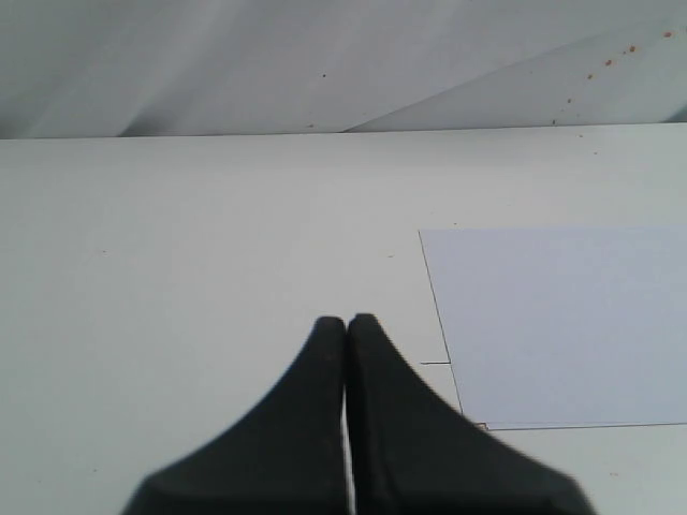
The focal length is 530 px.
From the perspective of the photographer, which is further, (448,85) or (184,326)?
(448,85)

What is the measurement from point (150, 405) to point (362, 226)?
245 mm

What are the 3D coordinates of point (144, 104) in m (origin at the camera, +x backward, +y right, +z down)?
(-0.680, -0.252, -0.165)

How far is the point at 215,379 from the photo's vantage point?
13.90 inches

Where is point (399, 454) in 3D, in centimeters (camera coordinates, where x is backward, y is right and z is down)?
(-6.4, 0.7, 2.6)

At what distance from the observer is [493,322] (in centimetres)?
39.1

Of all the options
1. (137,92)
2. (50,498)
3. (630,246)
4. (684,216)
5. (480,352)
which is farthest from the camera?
(137,92)

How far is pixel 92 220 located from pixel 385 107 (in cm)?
37.8

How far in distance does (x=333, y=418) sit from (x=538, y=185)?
0.539m

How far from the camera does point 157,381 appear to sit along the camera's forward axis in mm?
352

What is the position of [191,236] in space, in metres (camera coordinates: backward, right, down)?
(-0.495, -0.140, 0.003)

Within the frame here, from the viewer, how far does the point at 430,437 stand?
0.069 meters

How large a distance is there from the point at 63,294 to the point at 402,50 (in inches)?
17.90

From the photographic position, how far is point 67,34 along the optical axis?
61.8cm

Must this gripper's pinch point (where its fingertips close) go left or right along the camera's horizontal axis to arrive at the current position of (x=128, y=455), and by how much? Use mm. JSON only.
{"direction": "left", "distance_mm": 124}

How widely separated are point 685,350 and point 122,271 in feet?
1.418

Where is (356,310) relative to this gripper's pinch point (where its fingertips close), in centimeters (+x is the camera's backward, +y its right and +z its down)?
(-28.4, 1.0, 2.7)

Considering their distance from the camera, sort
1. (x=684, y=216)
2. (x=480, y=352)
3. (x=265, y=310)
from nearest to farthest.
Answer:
(x=480, y=352) → (x=265, y=310) → (x=684, y=216)

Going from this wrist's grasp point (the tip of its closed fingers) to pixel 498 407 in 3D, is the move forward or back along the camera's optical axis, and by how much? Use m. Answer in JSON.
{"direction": "forward", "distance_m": 0.210}

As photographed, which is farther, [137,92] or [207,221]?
[137,92]

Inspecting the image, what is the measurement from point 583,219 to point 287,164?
0.322 metres

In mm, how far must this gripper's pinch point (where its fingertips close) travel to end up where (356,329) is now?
17

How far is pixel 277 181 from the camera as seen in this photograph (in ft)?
1.913

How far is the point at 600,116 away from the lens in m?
0.708

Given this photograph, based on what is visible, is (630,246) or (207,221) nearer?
(630,246)

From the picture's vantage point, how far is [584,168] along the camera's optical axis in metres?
0.595

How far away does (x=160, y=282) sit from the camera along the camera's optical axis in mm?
439
